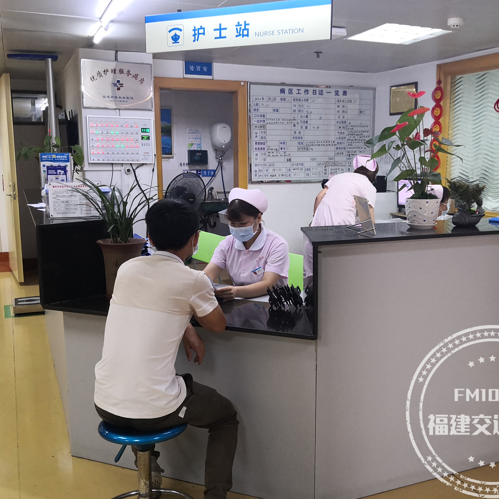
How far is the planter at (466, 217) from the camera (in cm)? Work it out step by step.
Edges: (452, 216), (480, 220)
Physical size: about 12.9 cm
Size in pixels = sqrt((480 - 452)^2 + (220 - 216)^2) = 28 px
Focal length: about 570 px
Distance from the camera = focal length * physical size / size in pixels = 570 * 12.9 / 28 = 262.6 cm
